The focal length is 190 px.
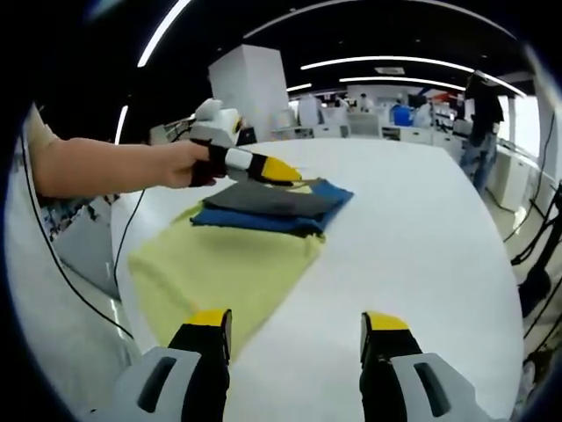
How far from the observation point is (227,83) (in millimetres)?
2462

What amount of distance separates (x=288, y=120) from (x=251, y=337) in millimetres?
2832

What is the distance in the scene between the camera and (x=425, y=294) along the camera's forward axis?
5.62 inches

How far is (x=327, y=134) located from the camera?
2206 mm

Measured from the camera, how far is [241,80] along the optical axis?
7.637ft

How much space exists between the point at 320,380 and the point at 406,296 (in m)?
0.112

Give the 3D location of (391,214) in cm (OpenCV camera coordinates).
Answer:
(16.3, -1.5, 27.0)

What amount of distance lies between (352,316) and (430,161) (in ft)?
2.080

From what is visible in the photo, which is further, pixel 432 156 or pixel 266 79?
pixel 266 79

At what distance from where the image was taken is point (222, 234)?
0.304m

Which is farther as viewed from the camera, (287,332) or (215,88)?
(215,88)

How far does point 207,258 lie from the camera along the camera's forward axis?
25.3 centimetres

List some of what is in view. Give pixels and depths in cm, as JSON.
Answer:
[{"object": "white bench", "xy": [421, 254], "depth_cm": 18.8}]

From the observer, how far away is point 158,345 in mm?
133

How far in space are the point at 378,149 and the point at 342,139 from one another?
35.8cm

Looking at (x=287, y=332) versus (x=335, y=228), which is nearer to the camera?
(x=287, y=332)

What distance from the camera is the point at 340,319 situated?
149 millimetres

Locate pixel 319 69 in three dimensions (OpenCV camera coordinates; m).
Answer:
(0.856, -4.672, 4.095)
